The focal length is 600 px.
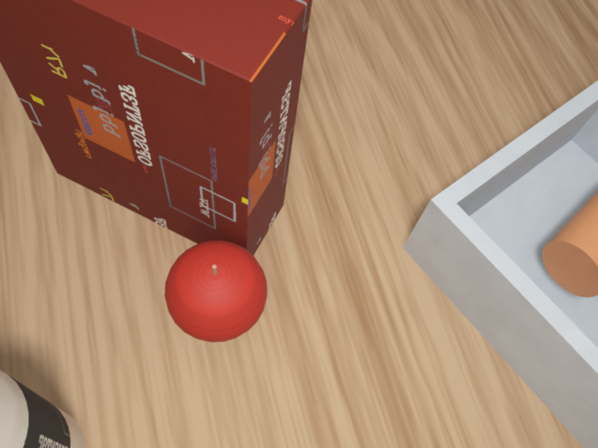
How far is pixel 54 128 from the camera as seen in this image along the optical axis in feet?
1.266

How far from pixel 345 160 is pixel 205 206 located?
15.0cm

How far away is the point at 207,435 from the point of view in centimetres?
37.8

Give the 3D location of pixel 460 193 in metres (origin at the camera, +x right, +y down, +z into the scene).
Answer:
(0.106, -0.020, 0.390)

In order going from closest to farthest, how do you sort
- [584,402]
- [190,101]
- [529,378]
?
[190,101] < [584,402] < [529,378]

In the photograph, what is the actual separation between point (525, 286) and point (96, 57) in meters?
0.276

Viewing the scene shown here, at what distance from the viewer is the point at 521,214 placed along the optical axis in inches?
18.55

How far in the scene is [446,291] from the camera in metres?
0.433

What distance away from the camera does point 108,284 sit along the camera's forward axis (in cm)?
41.8

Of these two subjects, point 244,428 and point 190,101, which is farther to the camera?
point 244,428

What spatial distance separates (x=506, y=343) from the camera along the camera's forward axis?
1.327 feet

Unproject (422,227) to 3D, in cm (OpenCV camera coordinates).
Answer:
(8.6, 0.2, 41.2)

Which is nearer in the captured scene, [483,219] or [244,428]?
[244,428]

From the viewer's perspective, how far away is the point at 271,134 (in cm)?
32.3

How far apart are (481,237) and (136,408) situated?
0.805 feet

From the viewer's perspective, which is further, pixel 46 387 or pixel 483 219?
pixel 483 219

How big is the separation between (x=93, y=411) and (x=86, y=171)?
16.4 cm

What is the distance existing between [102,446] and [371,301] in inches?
7.98

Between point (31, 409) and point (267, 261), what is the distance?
19.9 centimetres

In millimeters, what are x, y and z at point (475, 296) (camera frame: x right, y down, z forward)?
(120, 50, 405)

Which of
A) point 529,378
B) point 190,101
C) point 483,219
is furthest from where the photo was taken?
point 483,219

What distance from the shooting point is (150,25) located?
0.852 feet

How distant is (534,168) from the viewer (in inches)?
19.40
